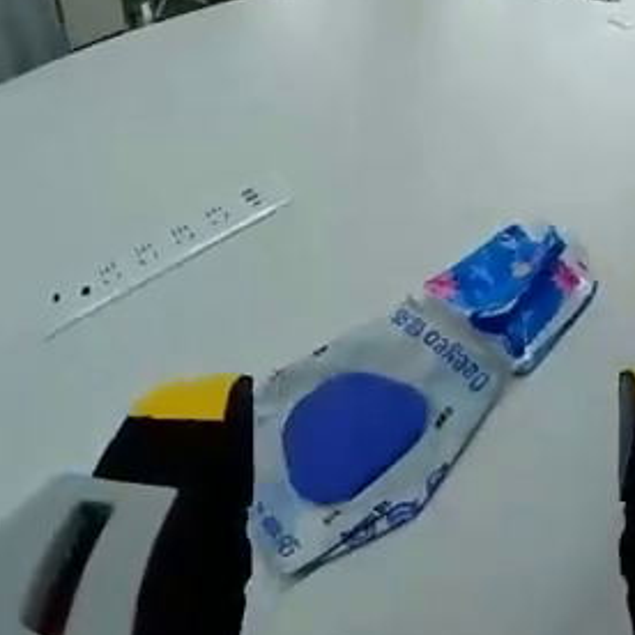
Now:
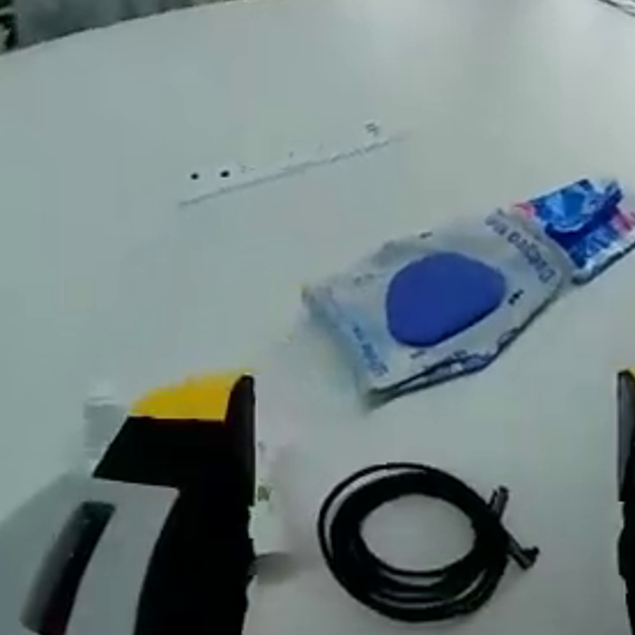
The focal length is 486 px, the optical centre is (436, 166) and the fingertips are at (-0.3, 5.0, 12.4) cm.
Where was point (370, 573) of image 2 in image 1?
out of view
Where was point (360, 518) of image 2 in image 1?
out of view
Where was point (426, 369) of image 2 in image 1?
[345, 535]
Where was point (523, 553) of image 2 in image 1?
out of view
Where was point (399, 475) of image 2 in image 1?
out of view
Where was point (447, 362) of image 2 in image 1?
[368, 521]
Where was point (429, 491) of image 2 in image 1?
out of view
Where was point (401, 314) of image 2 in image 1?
[305, 466]
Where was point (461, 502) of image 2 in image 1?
out of view
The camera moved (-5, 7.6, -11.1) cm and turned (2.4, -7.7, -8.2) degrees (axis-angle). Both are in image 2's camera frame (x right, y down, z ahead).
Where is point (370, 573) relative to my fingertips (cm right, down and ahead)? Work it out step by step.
Match in image 1: out of view, so can't triangulate
Estimated depth ≈ 21.0 cm
Right of the camera ≈ -4.0 cm
Down from the camera ≈ 24.1 cm
From the fingertips = (right, down, depth) - fingertips = (-4.0, 24.1, 21.0) - (-0.3, 5.0, 12.4) = (-3.7, 19.1, 8.6) cm
Between the fingers? no
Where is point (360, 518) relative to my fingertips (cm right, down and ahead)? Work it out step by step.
Match in image 1: out of view, so can't triangulate
Estimated depth ≈ 24.4 cm
Right of the camera ≈ -4.8 cm
Down from the camera ≈ 22.2 cm
From the fingertips = (right, down, depth) - fingertips = (-4.8, 22.2, 24.4) - (-0.3, 5.0, 12.4) = (-4.5, 17.2, 12.0) cm
Between the fingers? no
